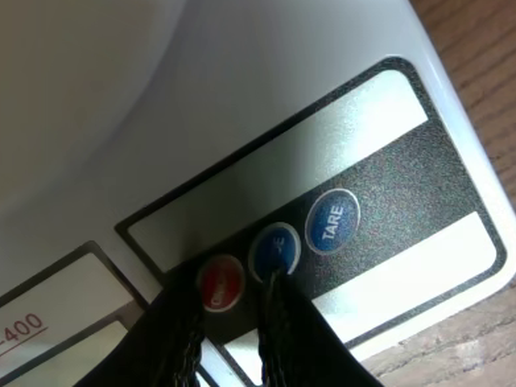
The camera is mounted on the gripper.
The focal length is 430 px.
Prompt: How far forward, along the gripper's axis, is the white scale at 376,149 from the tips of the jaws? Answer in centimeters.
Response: ~0.7 cm

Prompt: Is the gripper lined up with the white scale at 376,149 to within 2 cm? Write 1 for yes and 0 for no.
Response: 0

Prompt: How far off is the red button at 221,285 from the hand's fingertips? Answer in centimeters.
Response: ~0.4 cm

